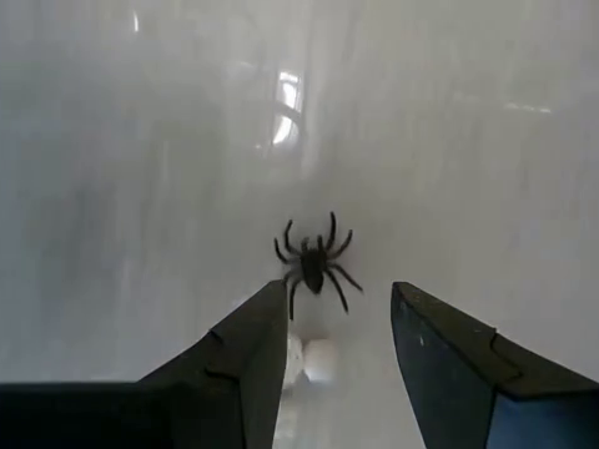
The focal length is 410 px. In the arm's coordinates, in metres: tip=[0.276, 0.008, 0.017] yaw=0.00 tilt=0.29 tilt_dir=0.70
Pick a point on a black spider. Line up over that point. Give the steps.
Black spider: at (313, 261)
Where the gripper would land: (318, 275)
Offset right in the picture ≈ -0.002 m
Offset up in the picture ≈ 0.005 m
Picture right, in the arm's axes = (cos(yaw), sin(yaw)) = (cos(0.00), sin(0.00)) = (1.000, 0.000)
Picture up, in the arm's axes = (-sin(yaw), cos(yaw)) = (0.000, 1.000)
Move = offset right × picture right + offset up × picture up = -0.002 × (1.000, 0.000) + 0.005 × (0.000, 1.000) = (-0.002, 0.005) m
Goal = tip + move = (0.276, 0.008) + (-0.002, 0.005) = (0.274, 0.013) m
Length of the move = √((-0.002)² + 0.005²) = 0.005 m
Lined up already (within 0.02 m)? 0.005 < 0.02, so yes
